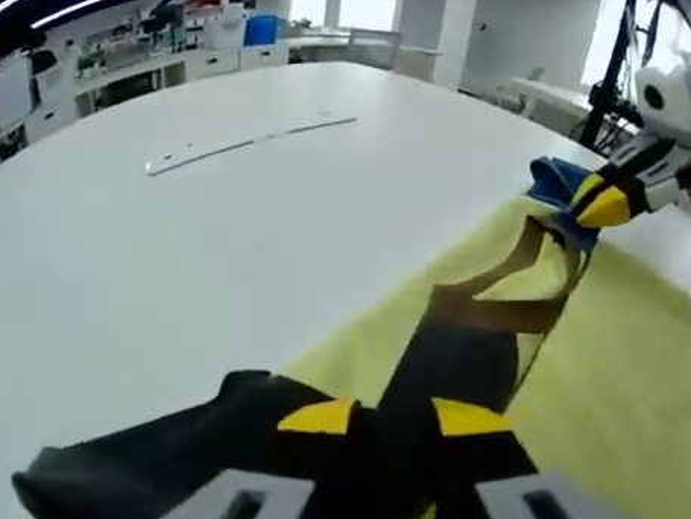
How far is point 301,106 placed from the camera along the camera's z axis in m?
0.49

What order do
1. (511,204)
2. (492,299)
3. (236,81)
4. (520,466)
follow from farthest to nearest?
1. (236,81)
2. (511,204)
3. (492,299)
4. (520,466)

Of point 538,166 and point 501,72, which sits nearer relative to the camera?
point 538,166

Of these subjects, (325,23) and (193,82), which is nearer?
(193,82)

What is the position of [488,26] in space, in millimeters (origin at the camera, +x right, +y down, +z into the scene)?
(1920, -3447, 3416)

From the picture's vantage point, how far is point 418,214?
257 millimetres

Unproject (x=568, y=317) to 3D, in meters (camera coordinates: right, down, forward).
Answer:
(0.145, 0.038, 0.170)

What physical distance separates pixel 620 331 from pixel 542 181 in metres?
0.19

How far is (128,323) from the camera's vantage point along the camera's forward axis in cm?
15.8

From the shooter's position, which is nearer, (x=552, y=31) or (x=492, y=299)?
(x=492, y=299)

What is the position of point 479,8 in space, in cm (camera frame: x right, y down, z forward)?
(179.0, -376.0, 334.3)

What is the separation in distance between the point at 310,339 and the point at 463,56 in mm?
4712

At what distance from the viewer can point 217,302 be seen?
17.7 centimetres

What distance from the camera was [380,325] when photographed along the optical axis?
0.16 m

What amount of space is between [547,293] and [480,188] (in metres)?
0.16

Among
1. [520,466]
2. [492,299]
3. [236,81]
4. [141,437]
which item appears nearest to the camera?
[520,466]

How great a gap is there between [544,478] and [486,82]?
5.08 m

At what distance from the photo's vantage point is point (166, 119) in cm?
46.4

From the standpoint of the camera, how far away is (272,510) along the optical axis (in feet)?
0.17

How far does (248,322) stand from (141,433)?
0.08 m

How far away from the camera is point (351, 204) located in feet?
0.86

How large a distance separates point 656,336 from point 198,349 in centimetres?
32.0

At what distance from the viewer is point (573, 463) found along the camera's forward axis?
0.10 m
